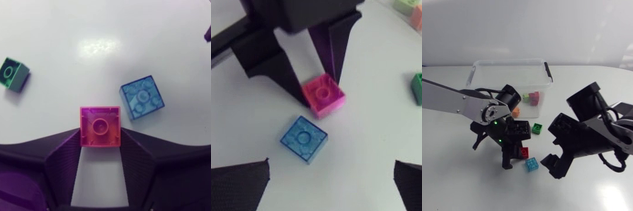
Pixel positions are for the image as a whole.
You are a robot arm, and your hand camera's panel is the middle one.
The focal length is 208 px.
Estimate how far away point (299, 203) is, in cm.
17.6
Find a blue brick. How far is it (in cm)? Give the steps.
Location: (303, 138)
Opposite edges: (289, 127), (319, 150)
Size in pixels = √((319 − 289)² + (150 − 127)²) = 38 px
Physical size ≈ 3.4 cm
Depth = focal length × physical size ÷ size in pixels = 208 × 3.4 ÷ 38 = 18.6 cm
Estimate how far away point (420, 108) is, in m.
0.217
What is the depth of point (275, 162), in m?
0.190
